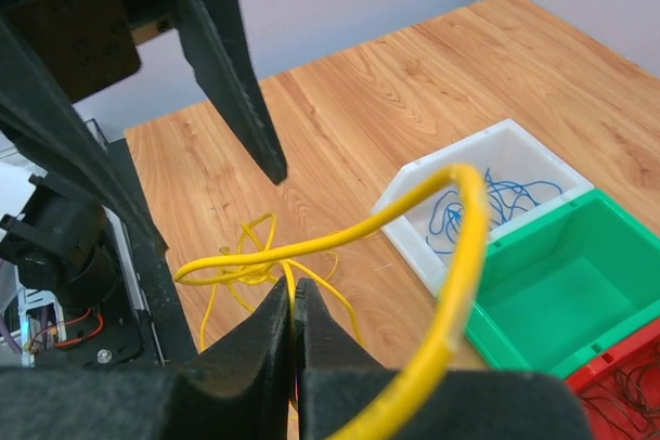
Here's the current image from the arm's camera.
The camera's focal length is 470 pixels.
Is the green plastic bin @ (583, 279) narrow enough to fit between the fingers when they open to 16cm? Answer yes or no.
Answer:
yes
How far should the green plastic bin @ (583, 279) move left/right, up/down and forward/back, in the camera's frame, to reach where the white bin @ (535, 181) is? (Unit: centimetres)
Answer:
3.8cm left; 10.1cm up; 2.3cm forward
